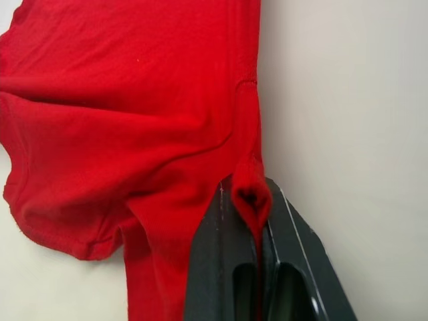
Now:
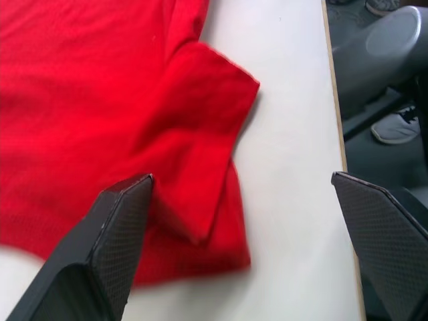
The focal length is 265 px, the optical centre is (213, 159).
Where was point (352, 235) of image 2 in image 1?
on the gripper
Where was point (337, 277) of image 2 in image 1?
out of view
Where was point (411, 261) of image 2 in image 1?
on the gripper
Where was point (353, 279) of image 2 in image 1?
out of view
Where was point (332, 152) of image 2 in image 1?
out of view
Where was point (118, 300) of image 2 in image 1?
on the gripper
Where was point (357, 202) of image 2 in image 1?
on the gripper
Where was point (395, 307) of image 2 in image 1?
on the gripper
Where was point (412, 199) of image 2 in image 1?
on the gripper
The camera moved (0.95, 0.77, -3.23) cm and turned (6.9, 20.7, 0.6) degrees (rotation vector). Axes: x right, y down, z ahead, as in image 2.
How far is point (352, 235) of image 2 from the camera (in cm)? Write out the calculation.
Same point in image 1: it moves with the camera, so can't triangulate
Estimated depth ≈ 8.9 cm
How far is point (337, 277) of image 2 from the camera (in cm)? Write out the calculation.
Same point in image 1: out of view, so can't triangulate
Estimated depth ≈ 11.7 cm
